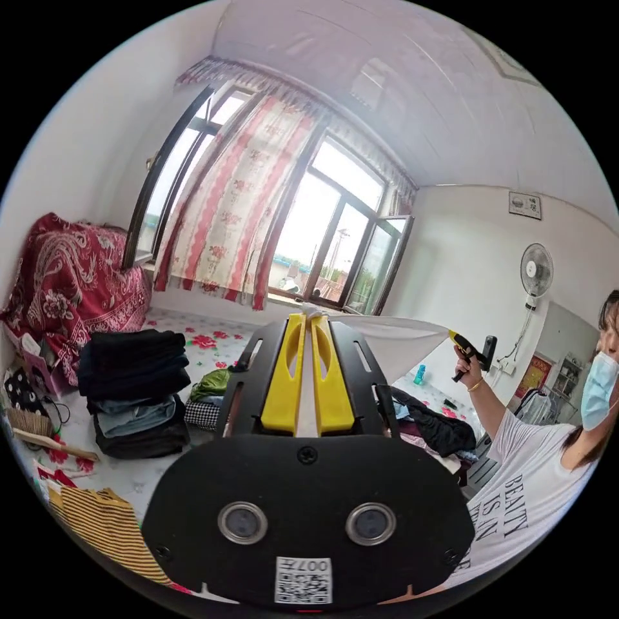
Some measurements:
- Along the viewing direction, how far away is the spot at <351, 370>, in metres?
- Close to 0.081 m.
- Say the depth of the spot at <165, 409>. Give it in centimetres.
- Depth: 46.1 cm.
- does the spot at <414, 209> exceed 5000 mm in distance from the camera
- no
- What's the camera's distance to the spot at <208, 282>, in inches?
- 57.0 in or so.
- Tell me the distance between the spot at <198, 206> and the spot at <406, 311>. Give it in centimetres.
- Around 247.2 cm, point to point.
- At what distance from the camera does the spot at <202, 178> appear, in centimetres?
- Looks like 109.1 cm.
